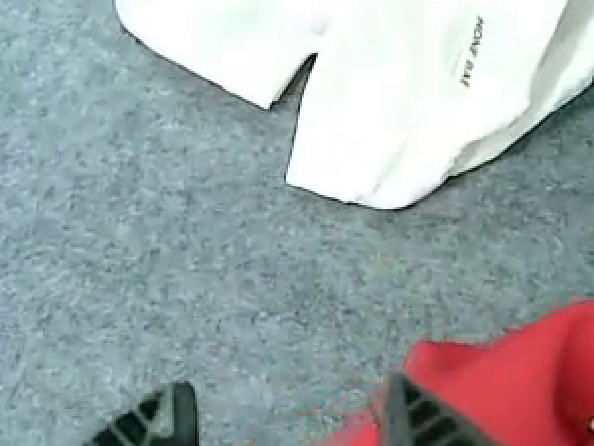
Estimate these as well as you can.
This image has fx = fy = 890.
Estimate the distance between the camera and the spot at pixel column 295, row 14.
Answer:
32.3 cm
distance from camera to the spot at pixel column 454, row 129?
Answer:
30.4 cm
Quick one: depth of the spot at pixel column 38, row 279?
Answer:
31.9 cm
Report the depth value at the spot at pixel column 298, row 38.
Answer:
32.7 cm
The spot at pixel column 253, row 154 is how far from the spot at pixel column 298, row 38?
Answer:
4.5 cm
